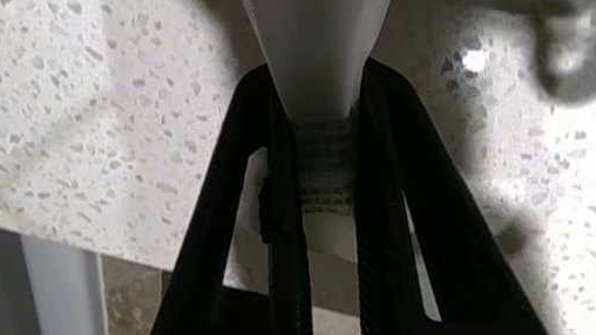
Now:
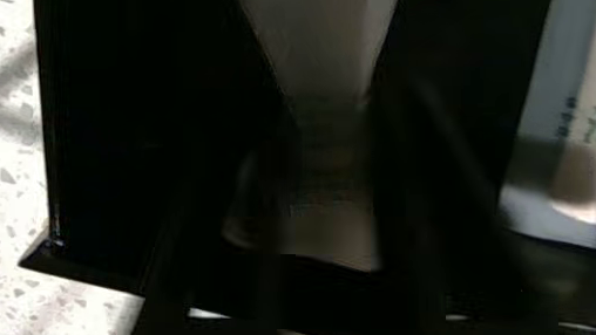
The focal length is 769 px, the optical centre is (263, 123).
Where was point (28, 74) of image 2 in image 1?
out of view
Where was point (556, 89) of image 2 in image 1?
out of view
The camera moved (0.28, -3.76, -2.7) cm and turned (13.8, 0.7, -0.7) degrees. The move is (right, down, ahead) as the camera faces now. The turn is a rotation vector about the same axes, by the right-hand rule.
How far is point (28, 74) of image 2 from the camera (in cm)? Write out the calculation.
Match in image 1: out of view, so can't triangulate
Estimated depth ≈ 20.3 cm
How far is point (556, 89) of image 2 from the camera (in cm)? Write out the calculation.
Match in image 1: out of view, so can't triangulate
Estimated depth ≈ 15.5 cm
